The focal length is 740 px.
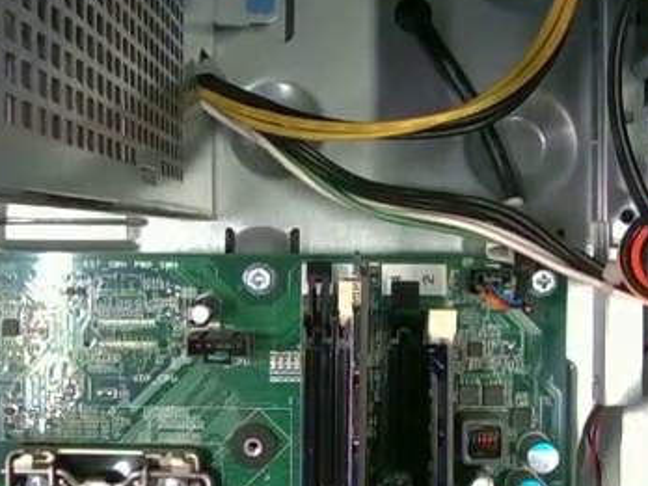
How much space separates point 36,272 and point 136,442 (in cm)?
5.1

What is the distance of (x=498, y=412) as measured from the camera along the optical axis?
7.41 inches

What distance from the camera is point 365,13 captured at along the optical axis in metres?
0.199

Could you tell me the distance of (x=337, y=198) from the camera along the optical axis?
18.6cm

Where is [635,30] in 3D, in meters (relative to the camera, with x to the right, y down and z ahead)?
(0.079, -0.054, 0.187)

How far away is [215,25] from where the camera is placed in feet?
0.651

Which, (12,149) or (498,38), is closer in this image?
(12,149)

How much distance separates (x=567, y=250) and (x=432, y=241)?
0.110 feet

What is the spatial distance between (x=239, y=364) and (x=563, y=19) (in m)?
0.111

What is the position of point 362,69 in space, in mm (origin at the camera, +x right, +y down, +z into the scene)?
(10, -47, 199)

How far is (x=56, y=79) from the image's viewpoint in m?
0.087

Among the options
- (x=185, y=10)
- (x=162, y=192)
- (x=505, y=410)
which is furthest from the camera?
(x=505, y=410)

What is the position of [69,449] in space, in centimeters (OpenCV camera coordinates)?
(-6.5, 5.3, 18.8)

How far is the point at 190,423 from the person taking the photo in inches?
7.49

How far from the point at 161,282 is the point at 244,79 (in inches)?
2.33

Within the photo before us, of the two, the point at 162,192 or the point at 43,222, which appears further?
the point at 43,222

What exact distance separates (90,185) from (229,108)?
8.1cm

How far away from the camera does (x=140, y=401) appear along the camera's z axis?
191mm

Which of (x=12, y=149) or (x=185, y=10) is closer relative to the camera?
(x=12, y=149)

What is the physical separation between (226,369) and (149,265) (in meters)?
0.033

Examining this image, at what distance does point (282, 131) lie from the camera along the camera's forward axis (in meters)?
0.171

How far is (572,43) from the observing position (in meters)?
0.197

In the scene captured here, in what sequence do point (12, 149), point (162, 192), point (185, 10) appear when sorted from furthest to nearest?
1. point (185, 10)
2. point (162, 192)
3. point (12, 149)
